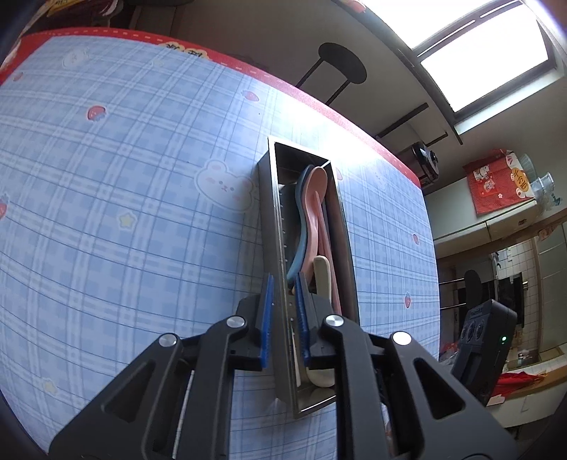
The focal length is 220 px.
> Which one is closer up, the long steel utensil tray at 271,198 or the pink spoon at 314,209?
long steel utensil tray
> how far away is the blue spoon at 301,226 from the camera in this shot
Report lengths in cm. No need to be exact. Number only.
24
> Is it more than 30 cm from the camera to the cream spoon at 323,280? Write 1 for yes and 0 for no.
0
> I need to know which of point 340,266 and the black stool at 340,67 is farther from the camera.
black stool at 340,67
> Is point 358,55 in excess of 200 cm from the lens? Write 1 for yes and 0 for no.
0
